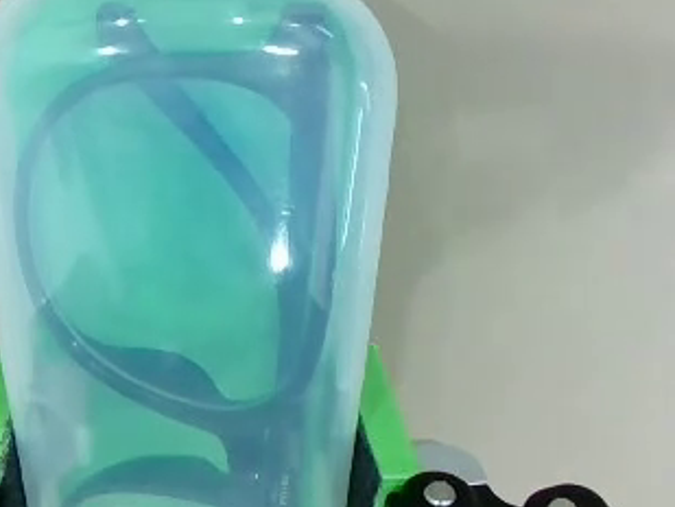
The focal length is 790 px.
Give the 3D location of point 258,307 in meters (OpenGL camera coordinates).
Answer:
(-0.011, -0.008, -0.114)

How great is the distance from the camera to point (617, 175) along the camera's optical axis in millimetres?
174

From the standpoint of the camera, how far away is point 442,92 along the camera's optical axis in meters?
0.157

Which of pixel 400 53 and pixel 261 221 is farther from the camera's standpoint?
pixel 400 53

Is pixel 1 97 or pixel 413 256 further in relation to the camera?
pixel 413 256

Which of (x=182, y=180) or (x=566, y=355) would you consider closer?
(x=182, y=180)

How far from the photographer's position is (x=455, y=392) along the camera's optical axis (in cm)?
19.5

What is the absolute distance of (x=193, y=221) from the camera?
0.108 metres

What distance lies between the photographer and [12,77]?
0.322 ft

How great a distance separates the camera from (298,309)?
11.5cm

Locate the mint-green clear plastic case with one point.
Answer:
[180, 195]

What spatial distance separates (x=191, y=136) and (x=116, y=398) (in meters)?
0.042

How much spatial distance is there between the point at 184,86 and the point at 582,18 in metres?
0.093

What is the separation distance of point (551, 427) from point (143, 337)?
135 millimetres

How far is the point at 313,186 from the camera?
0.110 metres

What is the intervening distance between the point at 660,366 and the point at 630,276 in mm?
35

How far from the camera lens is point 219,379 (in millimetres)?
117

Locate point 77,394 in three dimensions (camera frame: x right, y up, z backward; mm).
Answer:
(-39, -22, -114)
